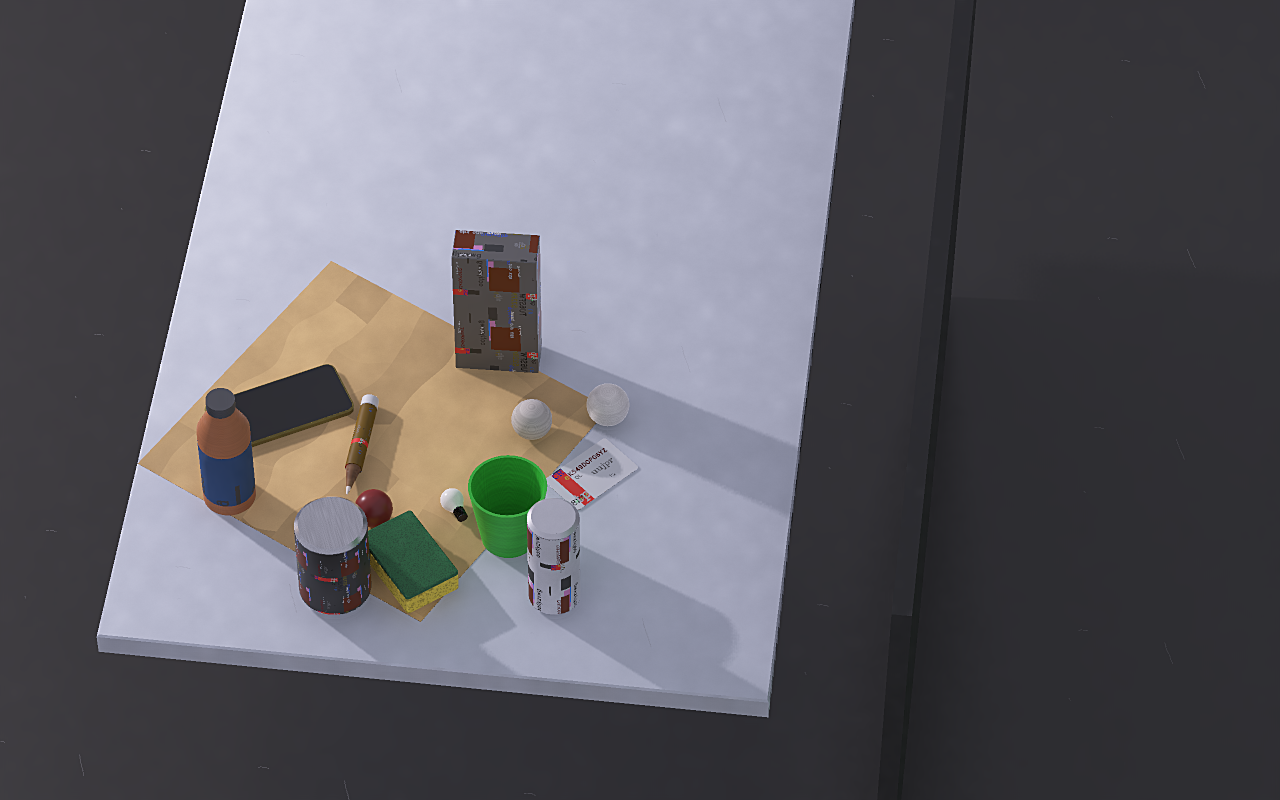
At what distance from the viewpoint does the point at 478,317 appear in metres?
4.973

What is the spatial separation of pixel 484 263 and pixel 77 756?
3.121 feet

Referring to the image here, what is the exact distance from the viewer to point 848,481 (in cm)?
576.4

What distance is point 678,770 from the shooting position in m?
5.493

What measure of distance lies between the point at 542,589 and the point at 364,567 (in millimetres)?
181

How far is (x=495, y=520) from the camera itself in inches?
189.67

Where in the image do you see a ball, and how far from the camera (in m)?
[607,404], 4.959 m

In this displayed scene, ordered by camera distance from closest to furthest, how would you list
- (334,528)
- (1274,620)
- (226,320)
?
(334,528) → (226,320) → (1274,620)

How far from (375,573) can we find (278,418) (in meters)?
0.226

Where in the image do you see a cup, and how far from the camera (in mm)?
(505, 502), 4900 mm

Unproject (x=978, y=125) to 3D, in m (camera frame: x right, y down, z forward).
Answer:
(0.438, -0.355, 6.136)

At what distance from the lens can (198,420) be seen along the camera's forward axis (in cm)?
499.5

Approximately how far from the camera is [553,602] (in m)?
4.815

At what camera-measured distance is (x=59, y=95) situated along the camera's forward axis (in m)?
6.162

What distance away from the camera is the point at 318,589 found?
479.9cm

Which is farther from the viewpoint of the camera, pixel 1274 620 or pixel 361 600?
pixel 1274 620

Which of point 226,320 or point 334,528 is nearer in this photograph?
point 334,528

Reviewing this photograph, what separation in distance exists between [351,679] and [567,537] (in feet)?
2.945

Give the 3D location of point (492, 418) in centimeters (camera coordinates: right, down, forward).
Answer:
(-15.5, 1.9, 499.8)
